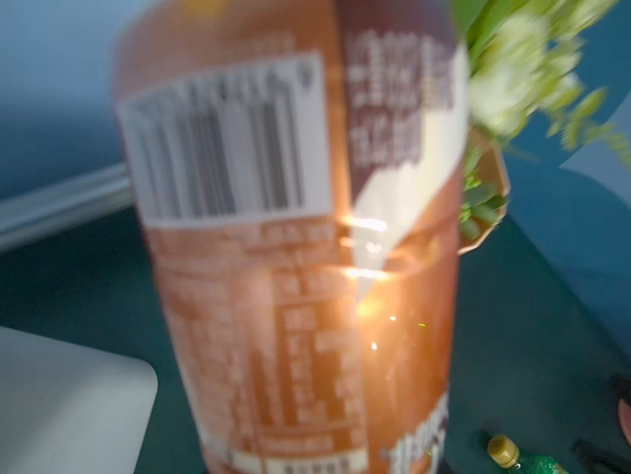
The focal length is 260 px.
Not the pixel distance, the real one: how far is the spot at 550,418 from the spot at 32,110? 65.0 cm
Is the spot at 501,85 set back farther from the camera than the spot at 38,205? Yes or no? No
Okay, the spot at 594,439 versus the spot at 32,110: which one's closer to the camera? The spot at 32,110
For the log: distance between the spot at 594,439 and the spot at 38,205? 71.5 cm
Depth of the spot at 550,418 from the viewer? 33.3 cm
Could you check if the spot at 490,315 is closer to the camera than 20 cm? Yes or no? No
